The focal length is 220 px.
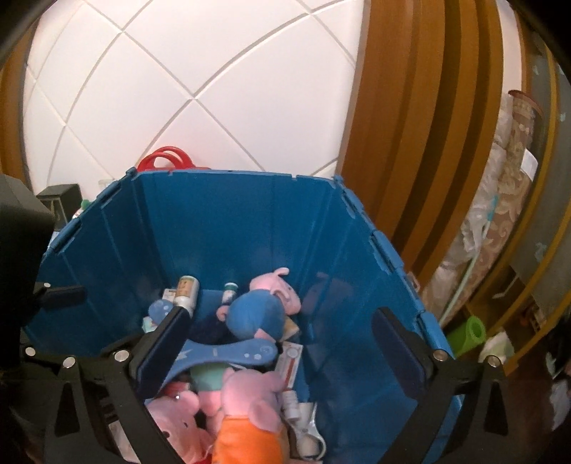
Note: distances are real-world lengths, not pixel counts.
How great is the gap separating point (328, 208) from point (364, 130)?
249mm

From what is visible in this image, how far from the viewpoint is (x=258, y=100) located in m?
0.497

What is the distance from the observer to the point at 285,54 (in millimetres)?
418

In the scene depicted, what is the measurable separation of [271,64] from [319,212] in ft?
1.389

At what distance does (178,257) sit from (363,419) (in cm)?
44.4

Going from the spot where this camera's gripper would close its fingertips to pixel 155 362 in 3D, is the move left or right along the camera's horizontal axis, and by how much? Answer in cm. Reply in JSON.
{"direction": "left", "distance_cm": 5.2}

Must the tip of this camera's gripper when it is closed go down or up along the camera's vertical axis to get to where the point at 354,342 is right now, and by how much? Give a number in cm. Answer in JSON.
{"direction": "down", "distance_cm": 8.0}

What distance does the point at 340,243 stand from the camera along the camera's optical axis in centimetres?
31.0

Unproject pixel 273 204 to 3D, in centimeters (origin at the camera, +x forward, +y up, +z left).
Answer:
(40.0, 7.2, 1.5)

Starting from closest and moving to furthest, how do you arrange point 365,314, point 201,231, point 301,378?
point 365,314 < point 301,378 < point 201,231

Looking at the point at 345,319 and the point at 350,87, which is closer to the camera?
the point at 345,319

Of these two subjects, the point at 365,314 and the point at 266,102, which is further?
the point at 266,102

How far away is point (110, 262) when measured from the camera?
254 mm

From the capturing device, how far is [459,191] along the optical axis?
0.496m

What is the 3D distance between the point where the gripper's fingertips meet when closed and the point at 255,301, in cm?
24.7

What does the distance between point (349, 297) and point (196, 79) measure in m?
0.634

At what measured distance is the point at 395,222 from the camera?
0.556 m

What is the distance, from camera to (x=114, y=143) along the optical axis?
20.49 inches

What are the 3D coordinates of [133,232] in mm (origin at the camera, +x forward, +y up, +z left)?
(325, 19, 260)

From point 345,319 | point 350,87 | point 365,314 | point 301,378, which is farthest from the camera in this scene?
point 350,87

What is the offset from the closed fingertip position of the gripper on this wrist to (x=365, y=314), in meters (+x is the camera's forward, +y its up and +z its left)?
(0.091, -0.041, -0.092)

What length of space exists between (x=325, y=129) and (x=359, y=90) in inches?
6.65

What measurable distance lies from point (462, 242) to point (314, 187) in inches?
23.60

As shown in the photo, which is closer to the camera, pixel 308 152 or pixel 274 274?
pixel 274 274

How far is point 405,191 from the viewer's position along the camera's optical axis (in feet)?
1.630

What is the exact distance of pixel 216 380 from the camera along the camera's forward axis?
0.874 ft

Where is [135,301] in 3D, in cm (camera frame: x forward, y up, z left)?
(31.8, -10.3, 25.9)
